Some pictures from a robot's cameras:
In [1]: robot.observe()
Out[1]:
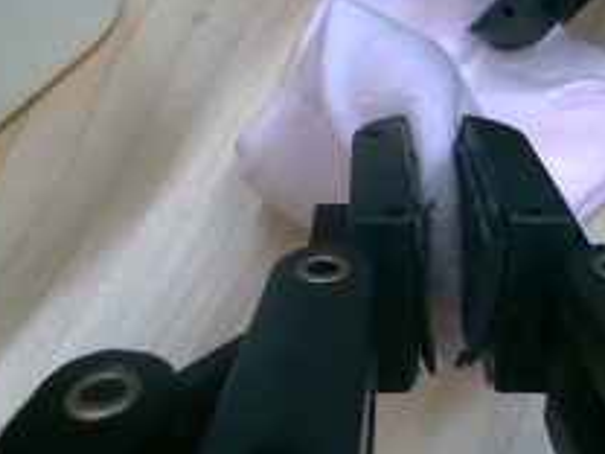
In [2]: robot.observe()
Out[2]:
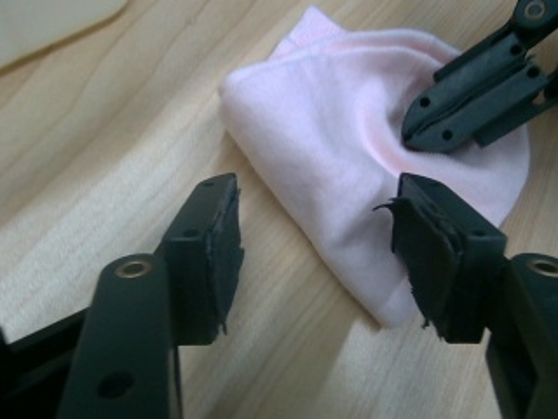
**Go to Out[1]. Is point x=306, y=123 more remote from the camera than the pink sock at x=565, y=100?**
no

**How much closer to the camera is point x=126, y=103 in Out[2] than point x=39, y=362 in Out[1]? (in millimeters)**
22 mm

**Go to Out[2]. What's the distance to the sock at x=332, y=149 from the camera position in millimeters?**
approx. 99 mm

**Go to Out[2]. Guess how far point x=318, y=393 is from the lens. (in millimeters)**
approx. 98 mm

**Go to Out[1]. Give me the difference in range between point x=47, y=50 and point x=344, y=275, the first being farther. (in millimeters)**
approx. 95 mm

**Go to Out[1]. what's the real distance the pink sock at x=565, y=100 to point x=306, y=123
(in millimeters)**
approx. 80 mm

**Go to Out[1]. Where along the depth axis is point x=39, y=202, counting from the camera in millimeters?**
approx. 163 mm

